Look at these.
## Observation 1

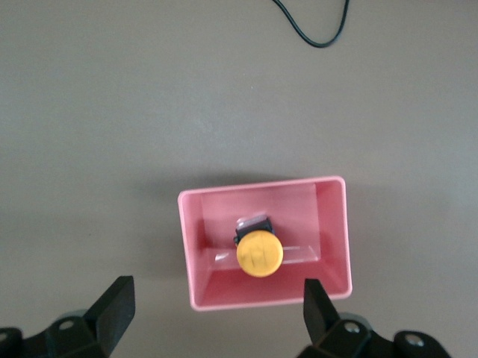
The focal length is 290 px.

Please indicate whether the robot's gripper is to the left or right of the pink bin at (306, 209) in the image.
left
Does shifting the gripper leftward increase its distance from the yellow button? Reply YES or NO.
YES
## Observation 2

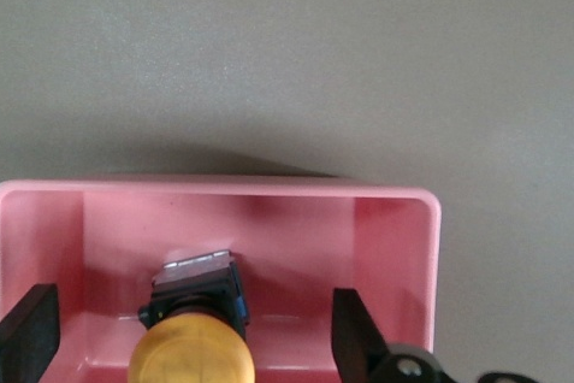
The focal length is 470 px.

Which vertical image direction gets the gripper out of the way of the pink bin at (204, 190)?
down
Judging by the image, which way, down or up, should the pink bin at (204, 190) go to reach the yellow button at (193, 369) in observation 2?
down
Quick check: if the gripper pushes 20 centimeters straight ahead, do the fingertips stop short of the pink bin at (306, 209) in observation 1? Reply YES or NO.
NO
